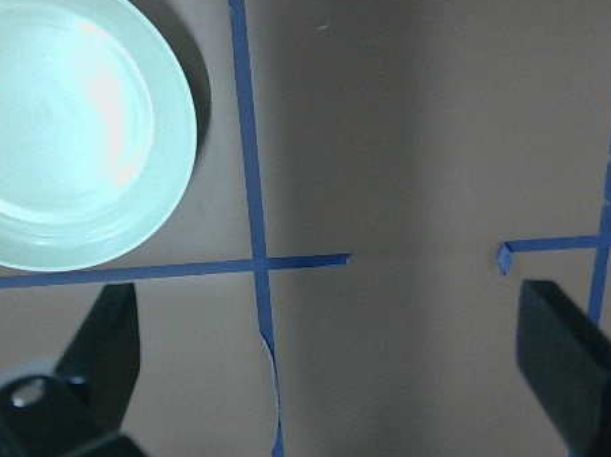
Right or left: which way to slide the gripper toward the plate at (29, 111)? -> Left, I think.
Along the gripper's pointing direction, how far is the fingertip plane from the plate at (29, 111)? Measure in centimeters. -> Roughly 23.5 centimeters.
